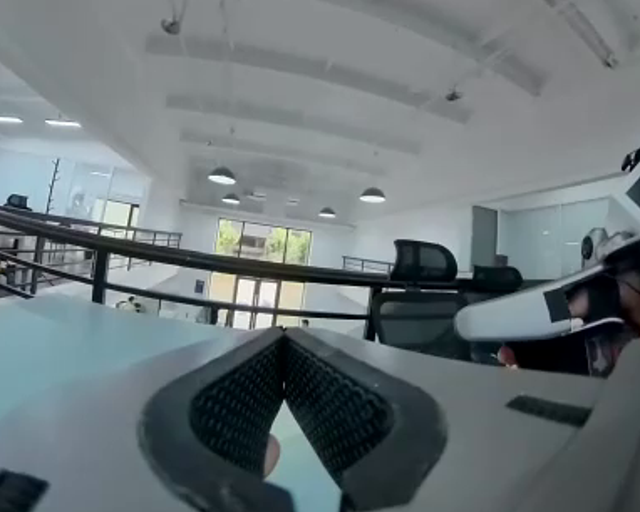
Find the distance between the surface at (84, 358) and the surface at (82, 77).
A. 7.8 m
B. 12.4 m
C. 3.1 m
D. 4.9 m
C

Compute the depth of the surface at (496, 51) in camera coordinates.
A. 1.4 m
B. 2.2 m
B

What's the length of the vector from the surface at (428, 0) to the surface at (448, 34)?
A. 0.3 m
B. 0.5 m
B

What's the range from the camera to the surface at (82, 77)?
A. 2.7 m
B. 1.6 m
B

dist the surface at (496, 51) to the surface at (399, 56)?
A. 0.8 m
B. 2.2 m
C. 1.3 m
C

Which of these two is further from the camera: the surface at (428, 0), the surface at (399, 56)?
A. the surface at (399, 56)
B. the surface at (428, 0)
A

